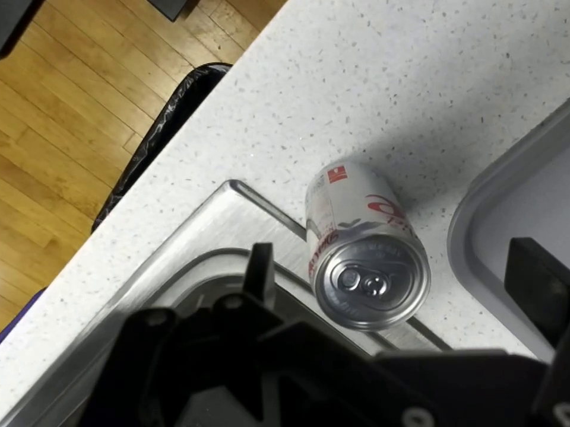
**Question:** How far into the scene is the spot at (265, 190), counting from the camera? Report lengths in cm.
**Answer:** around 29.1 cm

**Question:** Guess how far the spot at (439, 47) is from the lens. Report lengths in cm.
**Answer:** around 25.1 cm

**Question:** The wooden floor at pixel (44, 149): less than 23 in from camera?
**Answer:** no

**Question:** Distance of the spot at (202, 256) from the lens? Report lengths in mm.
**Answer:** around 312 mm

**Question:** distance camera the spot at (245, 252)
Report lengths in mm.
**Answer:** around 310 mm

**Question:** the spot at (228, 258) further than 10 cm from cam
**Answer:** yes

